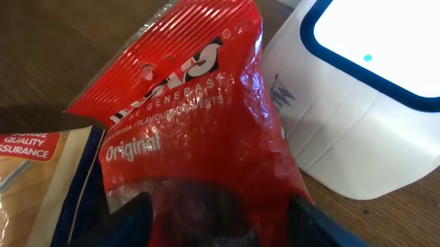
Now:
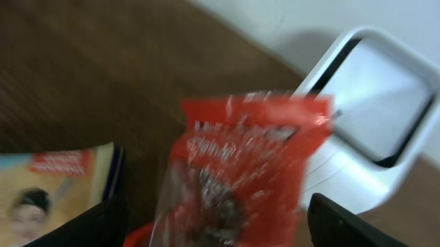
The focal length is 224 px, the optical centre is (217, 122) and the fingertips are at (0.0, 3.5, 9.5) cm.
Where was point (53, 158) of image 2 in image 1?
[15, 140]
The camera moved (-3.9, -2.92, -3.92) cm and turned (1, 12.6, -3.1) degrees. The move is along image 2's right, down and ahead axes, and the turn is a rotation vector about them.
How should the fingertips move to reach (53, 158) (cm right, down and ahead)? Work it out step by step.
In image 1: (15, 140)
Lens distortion: small
Without the rotation = (15, 140) rotated by (-1, -12.6, 3.1) degrees = (-100, 134)
Shift in x = -100 - 53 = -153 px
Pixels from centre = -100 - 217 = -317 px
Depth = (focal length * move right - pixels from centre * move ahead) / shift = (224 * (-3.9) - (-317) * (-3.92)) / (-153) = (-873.6 - 1242.64) / (-153) = -2116.24 / (-153) = 13.8 cm
Right of the camera = (x - centre x) * depth / focal length = (53 - 217) * 13.8 / 224 = -10.1 cm
Down from the camera = (y - centre y) * depth / focal length = (158 - 122) * 13.8 / 224 = 2.2 cm
Offset = (right, down, depth) - fingertips = (-10.1, 2.2, 13.8) - (0.0, 3.5, 9.5) = (-10.1, -1.3, 4.3) cm
Between the fingers? no
